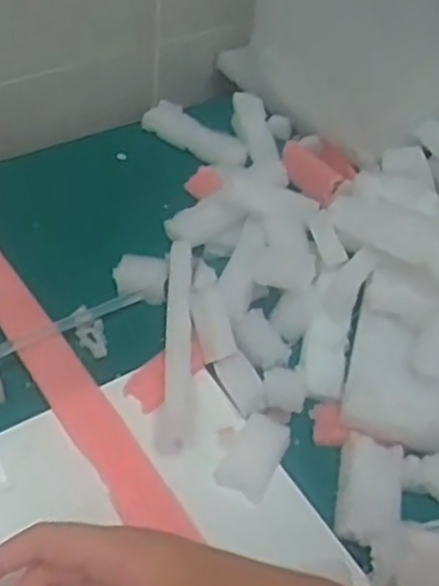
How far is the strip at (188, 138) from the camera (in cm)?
73.1
